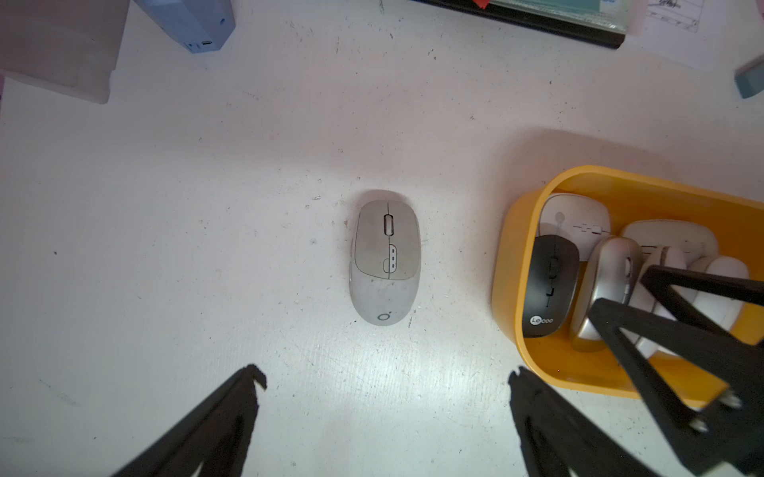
Question: what sideways move puts the gripper in line with the black mouse near (553, 274)? Report lengths in mm.
Answer: Right by 142 millimeters.

Question: Gripper needs to go left or right to reach the storage box near (638, 197)?
Answer: Right.

Question: 240 millimeters forward along the gripper axis — would that still leave it short of the black mouse near (553, 274)? (Y/N)
Answer: N.

Question: gap between jaw tips and the white mouse near (386, 249)? Report lengths in mm.
Answer: Roughly 136 millimeters.

Question: Along the approach direction, how far must the gripper still advance to reach the storage box near (638, 197)? Report lengths in mm.
Answer: Roughly 154 millimeters.

